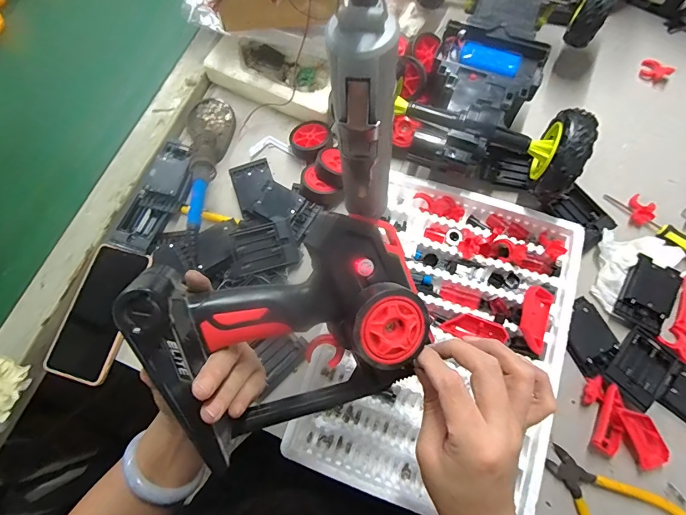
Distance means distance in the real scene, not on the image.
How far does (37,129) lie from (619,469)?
33.73 inches

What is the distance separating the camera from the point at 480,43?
48.2 cm

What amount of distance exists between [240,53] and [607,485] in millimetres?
695

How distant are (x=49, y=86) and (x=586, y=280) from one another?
0.80 meters

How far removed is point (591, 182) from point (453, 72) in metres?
0.24

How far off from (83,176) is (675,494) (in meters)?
0.79

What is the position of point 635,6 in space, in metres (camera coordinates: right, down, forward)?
(0.449, -0.384, 0.590)

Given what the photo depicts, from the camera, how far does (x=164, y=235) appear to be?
501mm

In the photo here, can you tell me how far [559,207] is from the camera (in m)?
0.50

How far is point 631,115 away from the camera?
1.782 feet

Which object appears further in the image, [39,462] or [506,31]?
[39,462]

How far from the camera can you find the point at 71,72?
582 mm

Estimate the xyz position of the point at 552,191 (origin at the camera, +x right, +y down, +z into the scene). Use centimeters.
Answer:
(21.8, -6.9, 40.2)

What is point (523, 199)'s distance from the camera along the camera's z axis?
1.648ft

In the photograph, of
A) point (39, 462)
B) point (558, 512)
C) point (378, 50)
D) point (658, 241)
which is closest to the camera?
point (378, 50)

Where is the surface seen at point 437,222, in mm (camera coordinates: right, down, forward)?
(115, -43, 471)

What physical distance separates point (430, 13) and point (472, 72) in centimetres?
20.1

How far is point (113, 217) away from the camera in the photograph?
504 mm

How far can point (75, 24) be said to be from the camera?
0.61 m

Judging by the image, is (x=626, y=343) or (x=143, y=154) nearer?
(x=626, y=343)

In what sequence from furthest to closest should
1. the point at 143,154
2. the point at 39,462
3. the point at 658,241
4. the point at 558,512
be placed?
the point at 39,462 > the point at 143,154 > the point at 658,241 > the point at 558,512

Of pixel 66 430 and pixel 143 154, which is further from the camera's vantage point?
pixel 66 430

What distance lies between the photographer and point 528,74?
461mm
